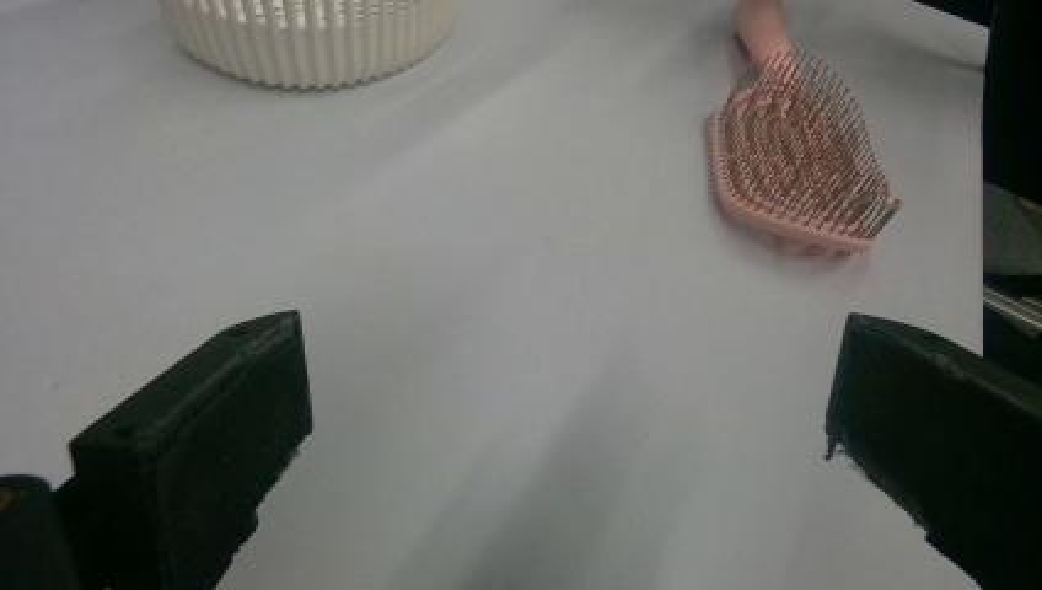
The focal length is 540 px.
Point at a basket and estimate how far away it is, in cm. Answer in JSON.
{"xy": [293, 43], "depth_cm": 22.5}
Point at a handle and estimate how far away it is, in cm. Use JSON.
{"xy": [760, 28], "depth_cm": 32.8}
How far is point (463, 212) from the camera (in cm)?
22.1
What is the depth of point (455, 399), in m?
0.169
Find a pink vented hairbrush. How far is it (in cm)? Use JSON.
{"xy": [802, 180], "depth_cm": 24.8}
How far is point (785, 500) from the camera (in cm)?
16.5
